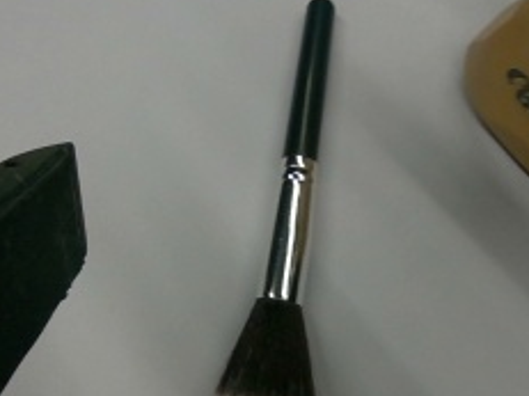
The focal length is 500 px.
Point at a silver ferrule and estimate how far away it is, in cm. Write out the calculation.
Pixel: (289, 239)
Opposite edges: (279, 299), (303, 157)
Size in pixels = √((303 - 279)² + (299 - 157)²) = 144 px
Real size ≈ 4.6 cm
Depth = focal length × real size / size in pixels = 500 × 4.6 / 144 = 16.0 cm
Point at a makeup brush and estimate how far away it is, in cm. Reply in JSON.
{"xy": [266, 376], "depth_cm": 12.3}
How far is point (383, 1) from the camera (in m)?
0.21
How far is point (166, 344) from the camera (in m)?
0.14
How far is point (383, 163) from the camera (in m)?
0.17
